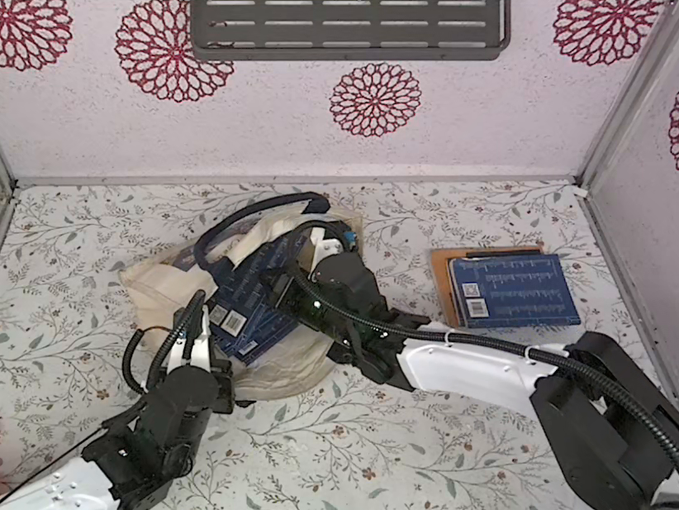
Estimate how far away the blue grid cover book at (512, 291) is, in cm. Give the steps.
Opposite edges: (454, 294), (571, 288)
True size ≈ 19.3 cm
Apparent size = √((571 − 454)² + (294 − 288)²) = 117 px
Focal length ≈ 610 px
Depth = focal length × true size / apparent size = 610 × 19.3 / 117 = 100.6 cm
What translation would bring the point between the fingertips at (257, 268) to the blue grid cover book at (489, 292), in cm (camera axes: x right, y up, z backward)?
38.5, -4.7, -14.4
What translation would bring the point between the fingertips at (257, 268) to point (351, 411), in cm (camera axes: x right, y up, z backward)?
14.2, -21.9, -4.9
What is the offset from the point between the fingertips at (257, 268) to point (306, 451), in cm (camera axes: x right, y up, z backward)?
7.0, -26.5, -0.4
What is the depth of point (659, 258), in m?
1.090
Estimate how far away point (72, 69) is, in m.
1.078
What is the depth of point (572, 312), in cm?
100.4
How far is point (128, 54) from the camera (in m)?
1.063
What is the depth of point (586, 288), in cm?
107.7
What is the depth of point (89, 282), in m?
1.081
